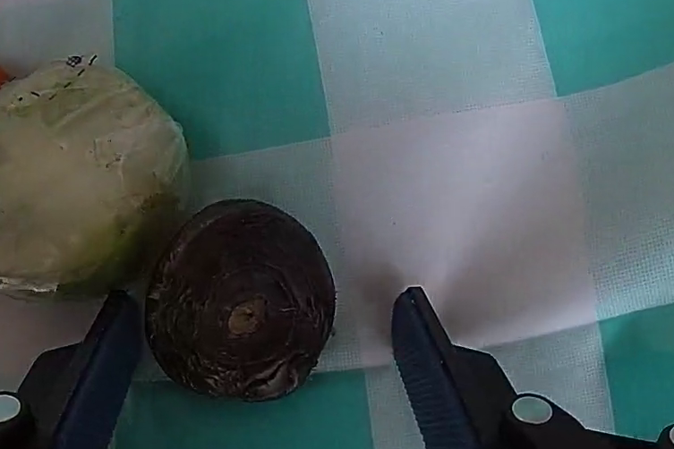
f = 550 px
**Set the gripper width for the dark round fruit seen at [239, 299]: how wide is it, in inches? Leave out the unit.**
1.5

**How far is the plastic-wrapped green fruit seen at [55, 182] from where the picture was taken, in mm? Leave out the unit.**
110

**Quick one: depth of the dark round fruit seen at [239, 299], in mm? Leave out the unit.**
104

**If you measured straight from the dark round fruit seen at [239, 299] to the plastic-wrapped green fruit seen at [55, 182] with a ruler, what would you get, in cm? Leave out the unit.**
4.6

